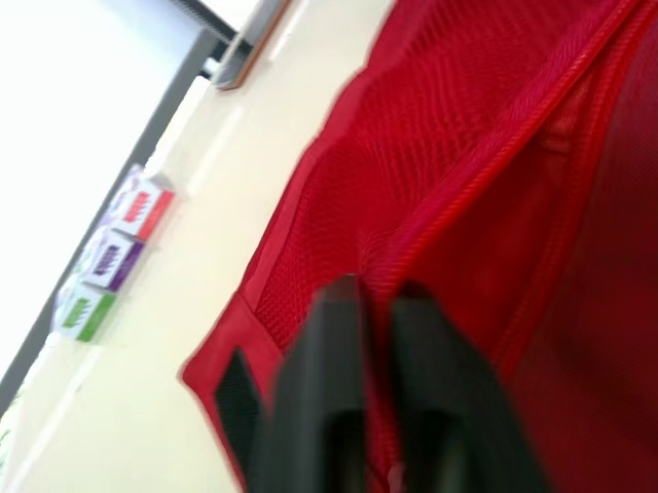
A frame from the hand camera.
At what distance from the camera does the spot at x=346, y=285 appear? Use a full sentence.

The spot at x=346, y=285 lies at roughly 3.0 inches from the camera.

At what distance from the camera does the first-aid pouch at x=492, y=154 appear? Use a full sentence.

The first-aid pouch at x=492, y=154 lies at roughly 3.5 inches from the camera.

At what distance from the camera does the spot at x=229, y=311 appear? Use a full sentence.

The spot at x=229, y=311 lies at roughly 7.0 inches from the camera.

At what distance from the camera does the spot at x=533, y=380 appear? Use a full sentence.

The spot at x=533, y=380 lies at roughly 4.5 inches from the camera.

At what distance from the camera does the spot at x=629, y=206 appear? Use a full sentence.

The spot at x=629, y=206 lies at roughly 4.5 inches from the camera.

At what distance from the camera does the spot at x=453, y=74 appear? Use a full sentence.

The spot at x=453, y=74 lies at roughly 5.4 inches from the camera.

